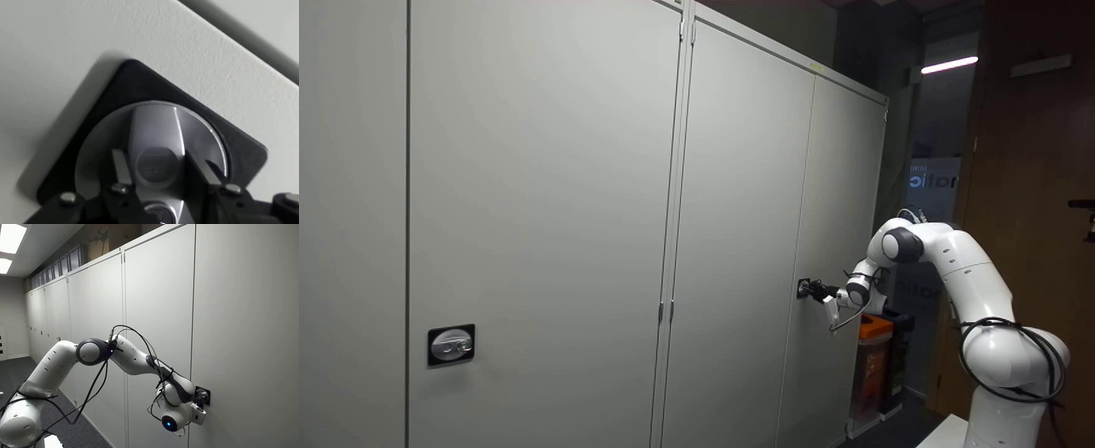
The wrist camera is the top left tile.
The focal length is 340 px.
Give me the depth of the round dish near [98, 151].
16.3 cm
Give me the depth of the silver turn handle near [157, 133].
16.0 cm
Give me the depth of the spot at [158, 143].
16.0 cm
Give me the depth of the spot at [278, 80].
17.6 cm
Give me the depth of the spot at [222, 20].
16.9 cm
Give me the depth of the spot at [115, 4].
15.8 cm
